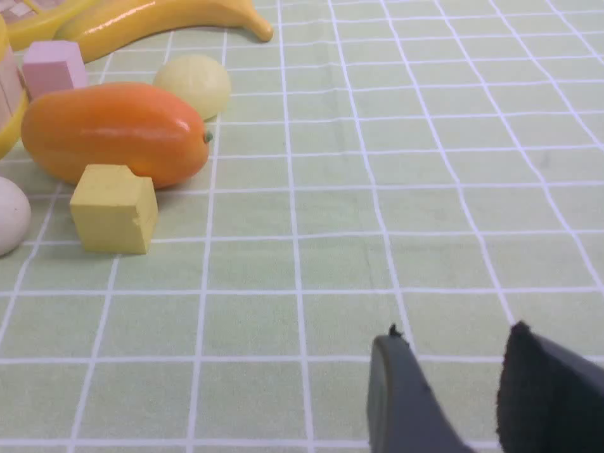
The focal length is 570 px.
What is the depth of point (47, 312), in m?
0.287
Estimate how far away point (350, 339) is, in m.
0.265
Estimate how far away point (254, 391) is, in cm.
24.9
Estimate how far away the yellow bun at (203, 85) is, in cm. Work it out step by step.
Physical size ≈ 5.1 cm
Edges: (168, 60), (227, 102)
Size in the image = sqrt((227 - 168)^2 + (102 - 60)^2) = 72 px
Distance = focal length * physical size / size in the image = 570 * 5.1 / 72 = 40.4 cm
